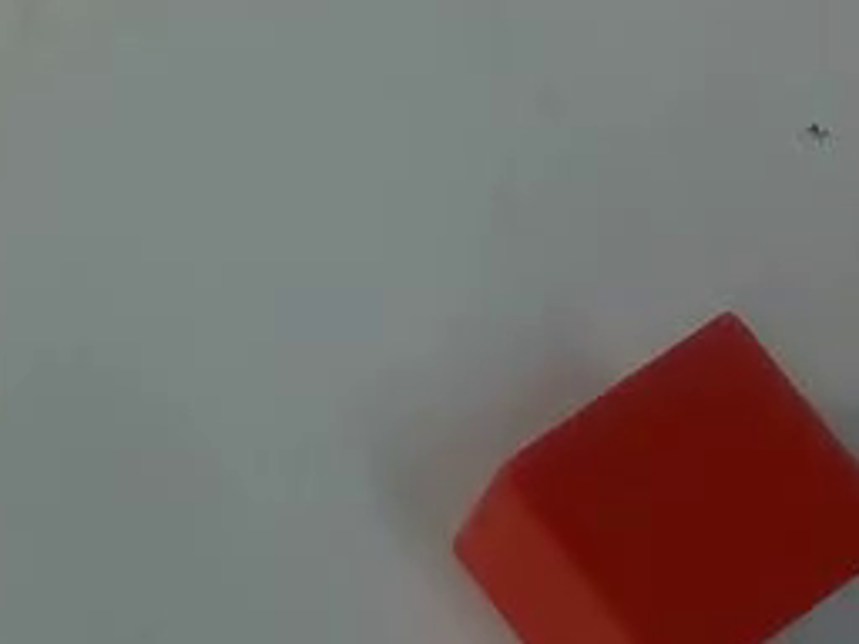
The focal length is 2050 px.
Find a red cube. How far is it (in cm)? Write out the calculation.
Pixel: (689, 514)
Opposite edges: (521, 637), (817, 417)
Size in the image = √((817 - 521)² + (637 - 417)²) = 369 px
True size ≈ 6.3 cm
Distance from the camera = focal length · true size / size in the image = 2050 · 6.3 / 369 = 35.0 cm
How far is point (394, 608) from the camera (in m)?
0.371
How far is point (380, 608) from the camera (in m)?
0.371
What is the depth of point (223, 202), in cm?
39.1
